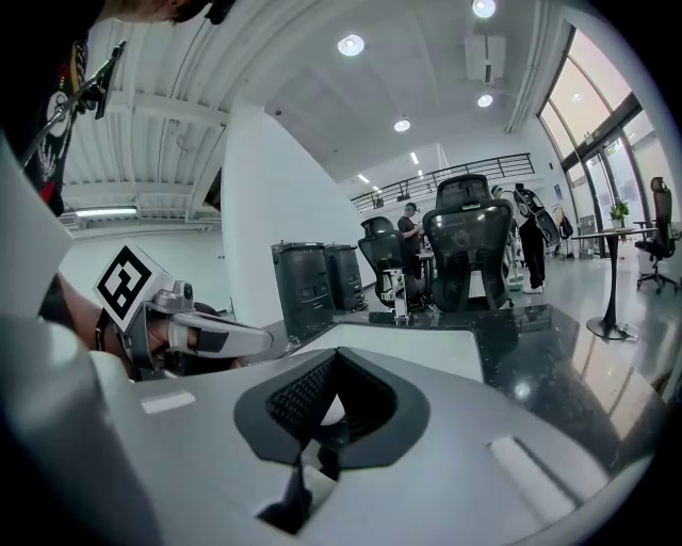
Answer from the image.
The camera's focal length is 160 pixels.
Depth to the surface at (x=336, y=270), please.
2.02 m
distance from camera to the surface at (x=382, y=145)?
4.58 m
is the surface at (x=461, y=348) nearer to camera compared to the surface at (x=449, y=237)
yes
Identify the one closer to the camera: the surface at (x=453, y=255) or the surface at (x=427, y=294).
the surface at (x=453, y=255)
need distance the surface at (x=336, y=270) to the surface at (x=453, y=255)
1.40 m
Is the surface at (x=302, y=251) less than 0.8 m away from where the picture was taken?
no
How much distance lies between the surface at (x=461, y=348) and the surface at (x=449, y=237), point to point?
0.67 m
